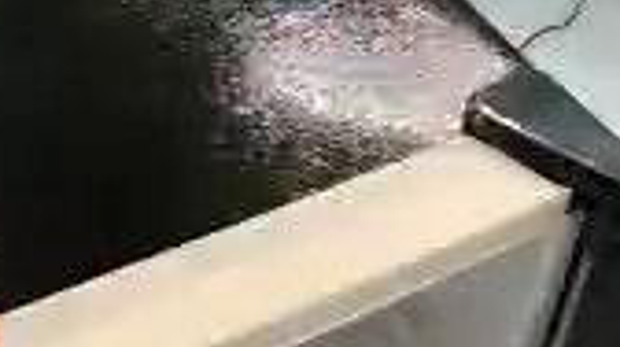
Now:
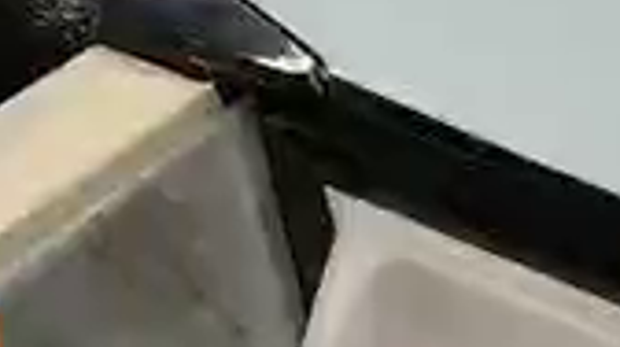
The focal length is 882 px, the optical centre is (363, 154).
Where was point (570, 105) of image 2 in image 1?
out of view
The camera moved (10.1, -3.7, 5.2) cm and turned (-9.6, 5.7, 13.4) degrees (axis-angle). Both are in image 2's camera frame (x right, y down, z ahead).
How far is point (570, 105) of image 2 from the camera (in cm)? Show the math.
Match in image 1: out of view, so can't triangulate
Depth: about 132.3 cm
